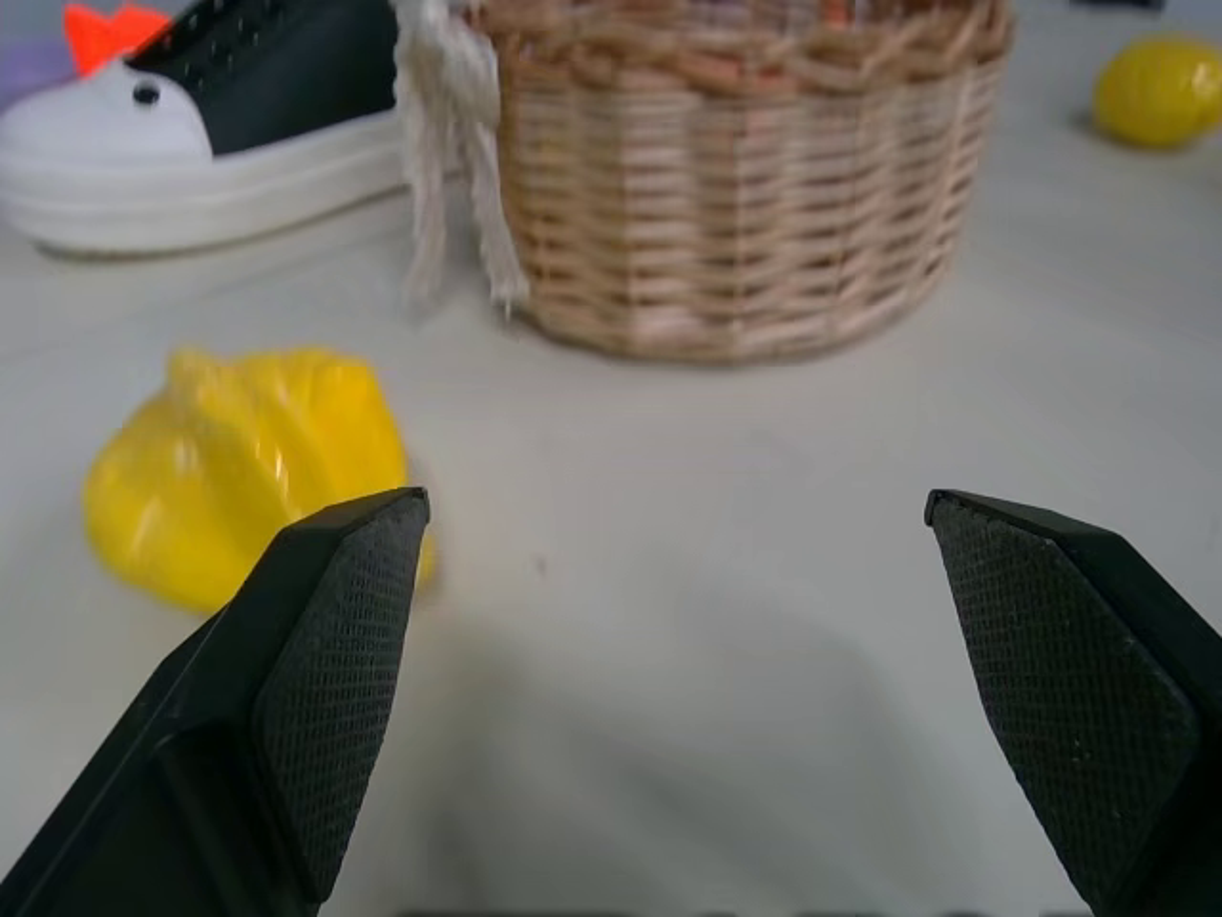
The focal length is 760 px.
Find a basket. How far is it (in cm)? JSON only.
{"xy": [736, 176], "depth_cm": 21.6}
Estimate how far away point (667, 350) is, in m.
0.254
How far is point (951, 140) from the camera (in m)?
0.234
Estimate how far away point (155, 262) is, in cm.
34.9
